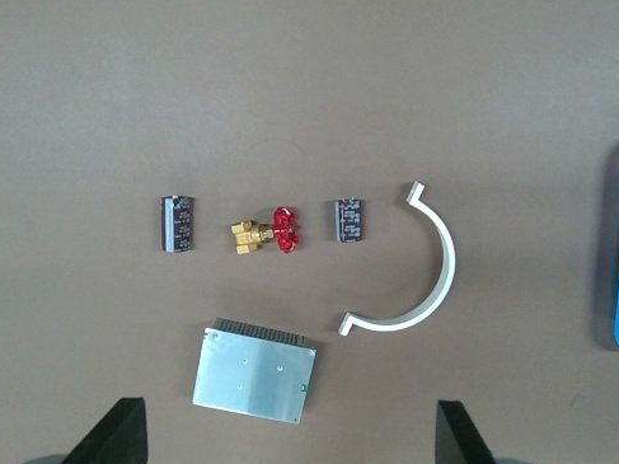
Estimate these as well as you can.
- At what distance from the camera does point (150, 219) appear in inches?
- 22.9 inches
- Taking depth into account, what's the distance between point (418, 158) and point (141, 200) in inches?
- 12.8 inches
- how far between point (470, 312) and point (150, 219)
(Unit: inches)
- 15.8 inches
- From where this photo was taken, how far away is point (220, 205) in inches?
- 22.8 inches
